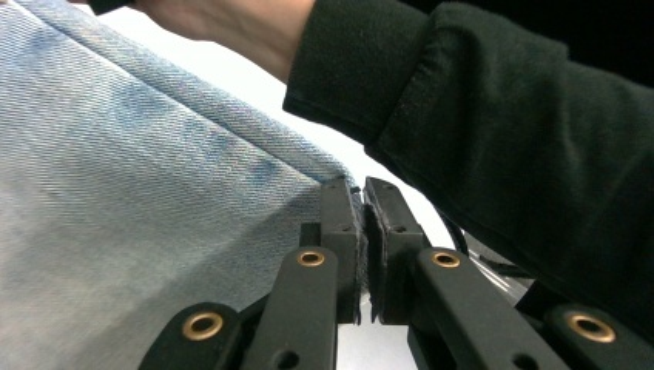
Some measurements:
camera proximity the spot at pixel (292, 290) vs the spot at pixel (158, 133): The spot at pixel (292, 290)
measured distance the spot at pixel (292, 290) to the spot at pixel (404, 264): 0.029 m
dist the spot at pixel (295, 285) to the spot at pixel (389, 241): 0.026 m
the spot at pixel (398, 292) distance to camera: 0.079 m
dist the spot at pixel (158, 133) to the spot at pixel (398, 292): 0.111 m
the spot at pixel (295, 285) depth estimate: 0.063 m
